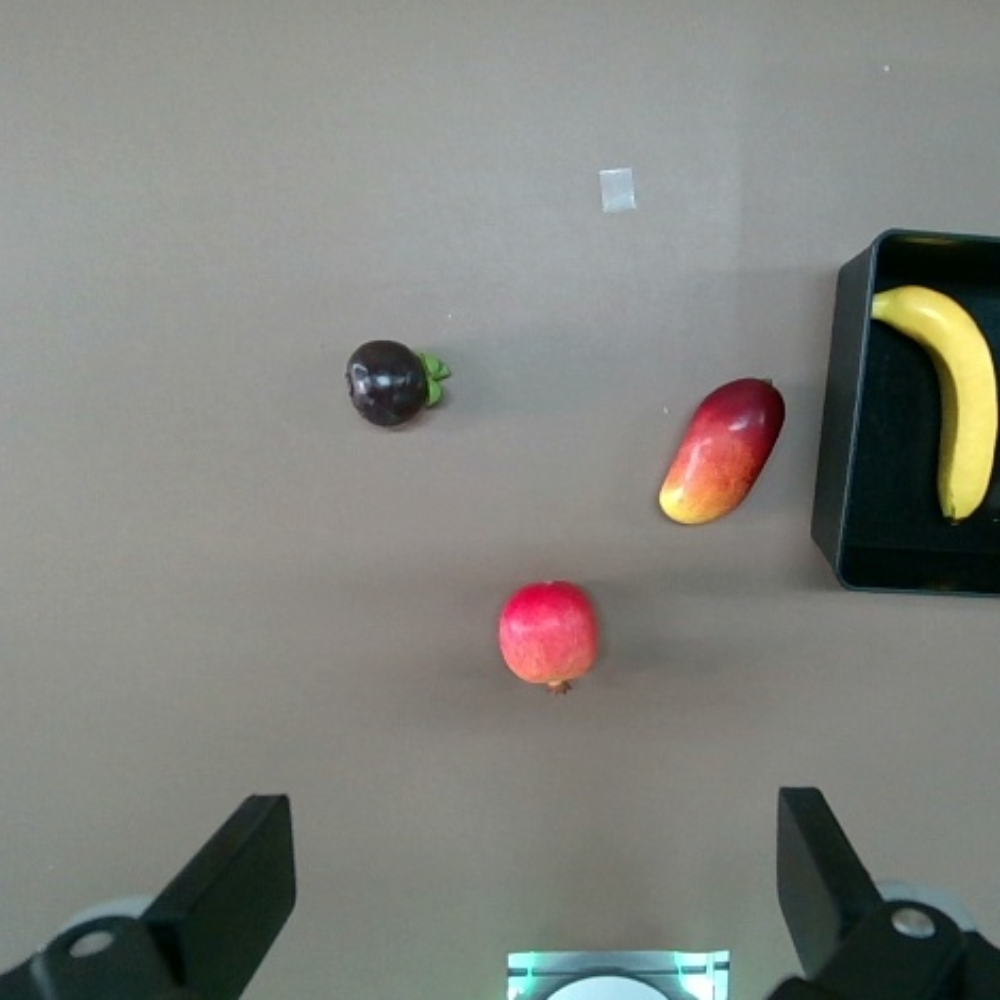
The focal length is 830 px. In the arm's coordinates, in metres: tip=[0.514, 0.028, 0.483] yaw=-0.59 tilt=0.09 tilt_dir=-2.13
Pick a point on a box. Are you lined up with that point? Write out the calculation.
Box: pixel (852, 450)
Spot straight below the gripper: (576, 465)
Error right in the image ≈ 0.186 m
Error up in the image ≈ 0.020 m
Image right, in the arm's axes = (cos(yaw), sin(yaw)) = (cos(-0.59), sin(-0.59)) = (0.831, -0.556)
Image up, in the arm's axes = (-sin(yaw), cos(yaw)) = (0.556, 0.831)
Move = error right × image right + error up × image up = 0.186 × (0.831, -0.556) + 0.020 × (0.556, 0.831) = (0.166, -0.087) m
New position = tip + move = (0.514, 0.028) + (0.166, -0.087) = (0.680, -0.059) m
Distance to move = √(0.166² + (-0.087)²) = 0.187 m
Lined up (within 0.02 m)? 0.187 ≥ 0.02, so no
